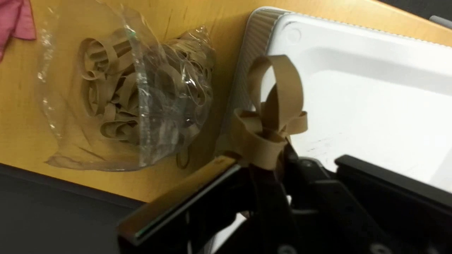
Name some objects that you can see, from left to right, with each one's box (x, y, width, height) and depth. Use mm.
1. clear plastic bag: [37, 0, 178, 171]; 301 mm
2. white plastic tray: [230, 7, 222, 184]; 266 mm

